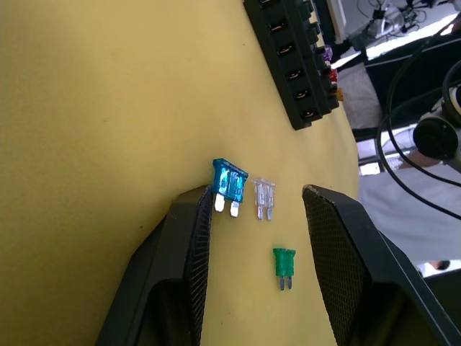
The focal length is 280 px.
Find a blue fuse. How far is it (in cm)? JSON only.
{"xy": [229, 179], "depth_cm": 11.3}
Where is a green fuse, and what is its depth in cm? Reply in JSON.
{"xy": [281, 262], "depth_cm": 14.5}
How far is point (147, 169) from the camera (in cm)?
8.7
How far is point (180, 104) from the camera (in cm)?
10.9
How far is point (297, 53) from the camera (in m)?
0.203
